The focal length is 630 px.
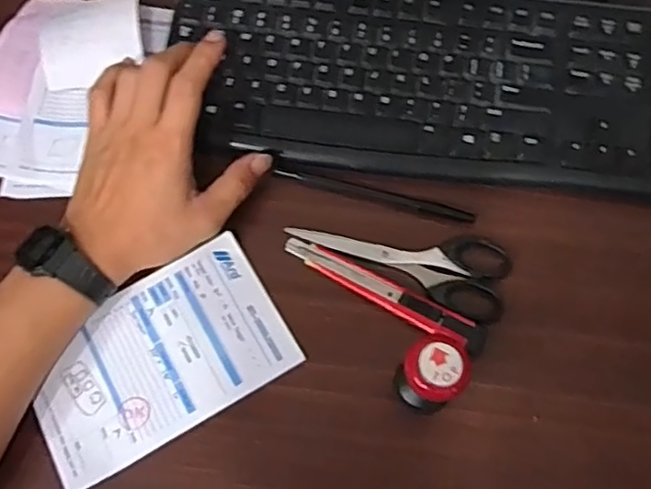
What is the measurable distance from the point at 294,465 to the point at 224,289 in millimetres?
125

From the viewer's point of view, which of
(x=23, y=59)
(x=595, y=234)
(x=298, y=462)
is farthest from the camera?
(x=23, y=59)

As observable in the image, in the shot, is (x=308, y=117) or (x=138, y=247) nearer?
(x=138, y=247)

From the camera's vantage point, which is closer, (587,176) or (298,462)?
(298,462)

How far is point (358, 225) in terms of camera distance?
44.0 cm

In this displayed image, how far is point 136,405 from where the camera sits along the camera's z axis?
40.0 cm

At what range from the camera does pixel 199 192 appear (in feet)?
1.381

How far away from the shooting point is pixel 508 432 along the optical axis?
38.9 cm

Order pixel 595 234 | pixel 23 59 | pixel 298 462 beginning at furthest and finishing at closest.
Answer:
pixel 23 59 → pixel 595 234 → pixel 298 462

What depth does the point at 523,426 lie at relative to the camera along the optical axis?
39.1 cm

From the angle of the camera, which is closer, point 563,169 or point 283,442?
point 283,442

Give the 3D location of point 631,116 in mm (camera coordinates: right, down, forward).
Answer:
(219, -92, 450)

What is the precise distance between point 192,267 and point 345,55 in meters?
0.192

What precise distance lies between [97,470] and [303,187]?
0.227 meters

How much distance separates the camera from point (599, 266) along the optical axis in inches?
16.98

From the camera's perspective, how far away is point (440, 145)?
45.0 centimetres

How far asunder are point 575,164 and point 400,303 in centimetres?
16.0

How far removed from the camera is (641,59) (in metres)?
0.459

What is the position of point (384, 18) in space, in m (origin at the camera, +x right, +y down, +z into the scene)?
(0.045, -0.170, 0.473)

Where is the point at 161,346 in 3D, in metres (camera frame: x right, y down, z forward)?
(-0.109, 0.068, 0.416)

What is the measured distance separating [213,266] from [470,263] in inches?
6.98

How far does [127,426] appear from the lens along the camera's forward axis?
15.57 inches

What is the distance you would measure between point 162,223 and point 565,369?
277mm
